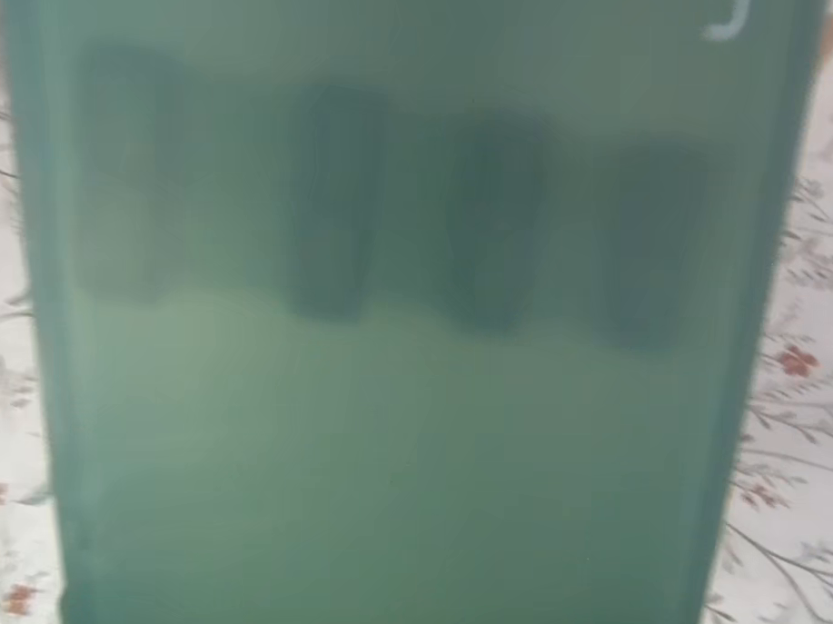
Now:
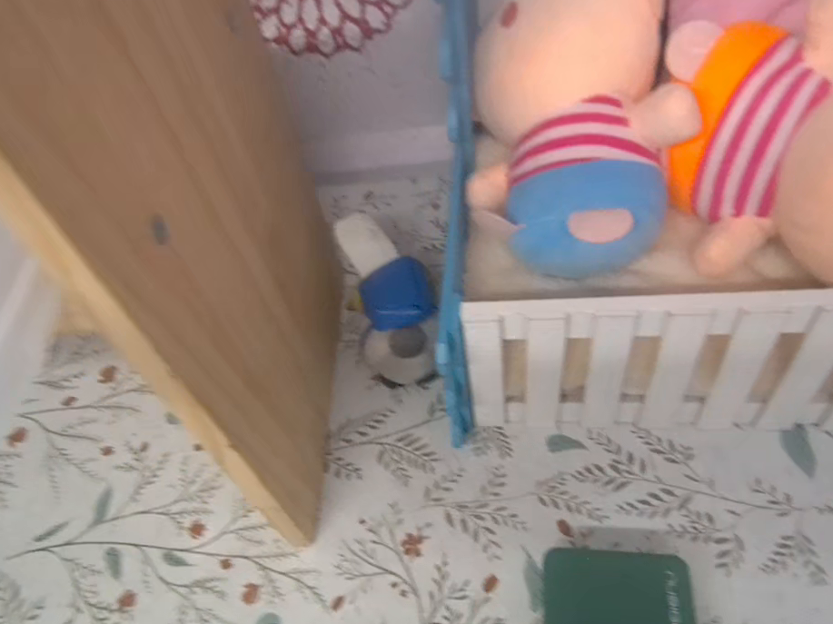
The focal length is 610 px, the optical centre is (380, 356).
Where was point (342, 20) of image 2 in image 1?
out of view
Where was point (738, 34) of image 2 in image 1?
out of view
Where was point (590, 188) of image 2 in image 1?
out of view
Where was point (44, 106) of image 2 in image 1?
out of view
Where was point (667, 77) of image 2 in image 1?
out of view
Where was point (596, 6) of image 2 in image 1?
out of view
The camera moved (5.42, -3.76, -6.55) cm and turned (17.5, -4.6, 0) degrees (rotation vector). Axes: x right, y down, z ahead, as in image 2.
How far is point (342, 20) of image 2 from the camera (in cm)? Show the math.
Same point in image 1: out of view, so can't triangulate
Depth by eye ≈ 48.1 cm
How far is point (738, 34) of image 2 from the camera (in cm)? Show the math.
Same point in image 1: out of view, so can't triangulate
Depth by eye ≈ 30.9 cm
